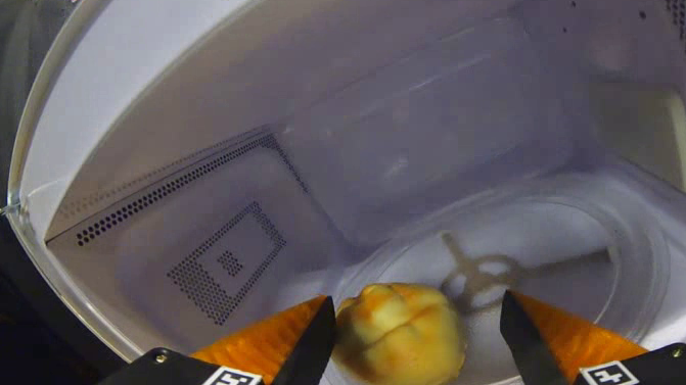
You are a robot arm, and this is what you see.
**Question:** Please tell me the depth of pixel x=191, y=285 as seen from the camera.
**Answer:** Around 0.164 meters

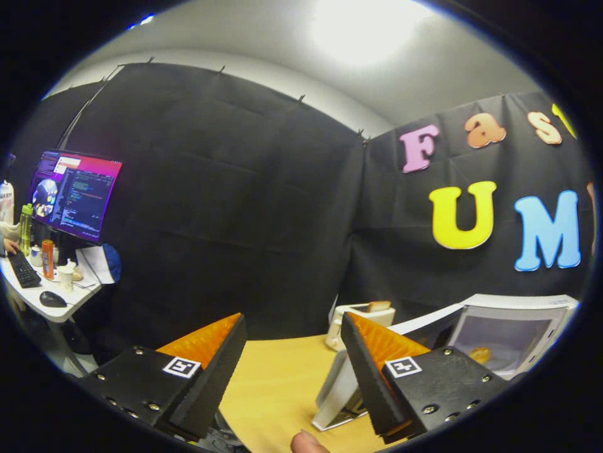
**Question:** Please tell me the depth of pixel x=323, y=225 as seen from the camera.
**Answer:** Around 1.031 meters

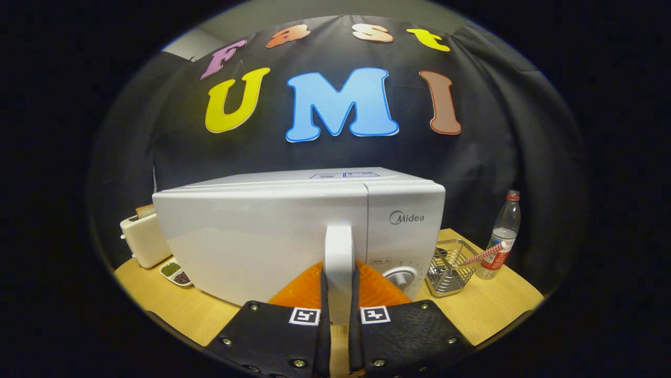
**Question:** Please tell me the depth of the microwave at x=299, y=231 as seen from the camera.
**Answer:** Around 0.131 meters

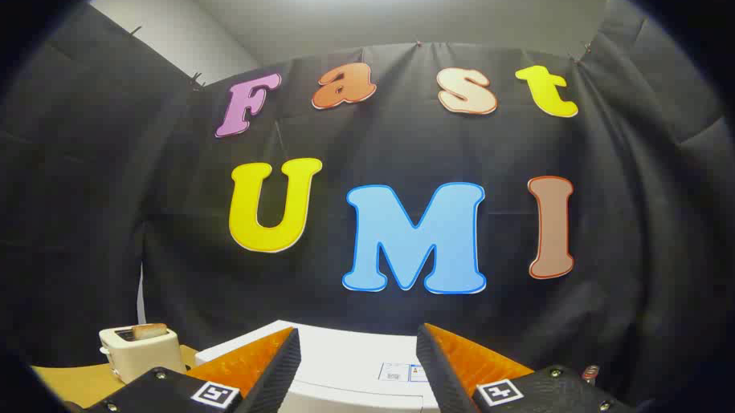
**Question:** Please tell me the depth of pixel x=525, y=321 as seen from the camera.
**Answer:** Around 0.496 meters

